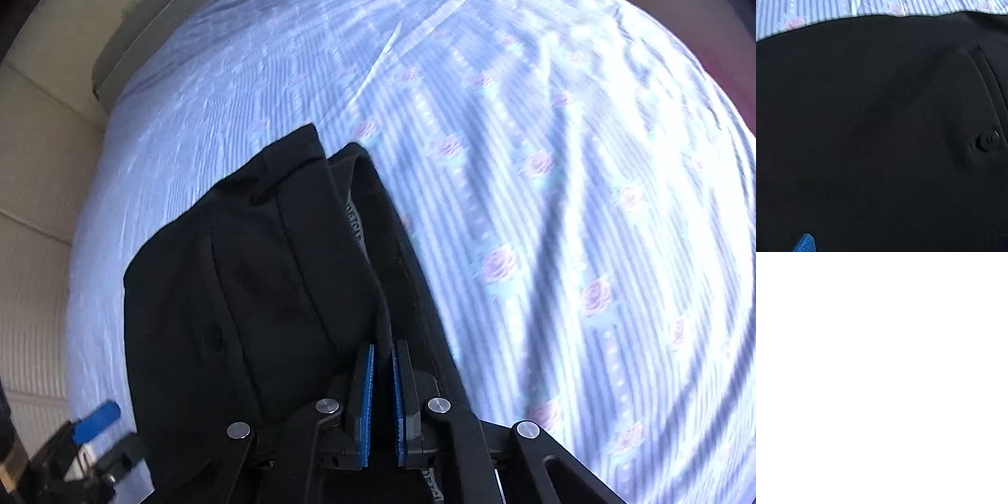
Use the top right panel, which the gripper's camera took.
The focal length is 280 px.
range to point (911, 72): 18.9 cm
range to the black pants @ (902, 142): 17.4 cm
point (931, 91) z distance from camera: 18.6 cm
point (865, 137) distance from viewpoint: 17.4 cm
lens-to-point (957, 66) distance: 19.3 cm
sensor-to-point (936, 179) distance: 16.7 cm
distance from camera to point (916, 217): 15.8 cm
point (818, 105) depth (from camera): 17.9 cm
